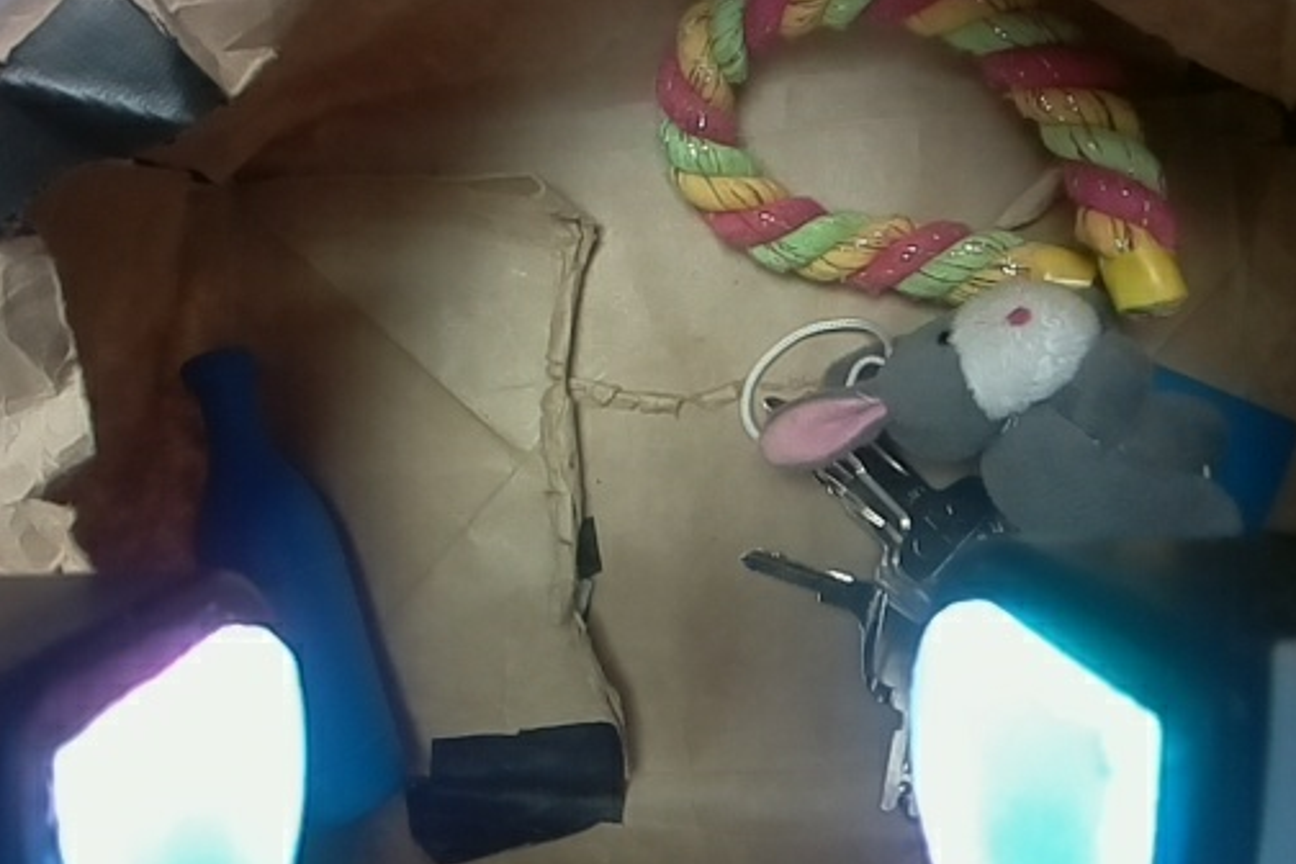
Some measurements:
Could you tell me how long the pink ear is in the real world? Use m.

0.022 metres

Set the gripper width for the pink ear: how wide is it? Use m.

0.012 metres

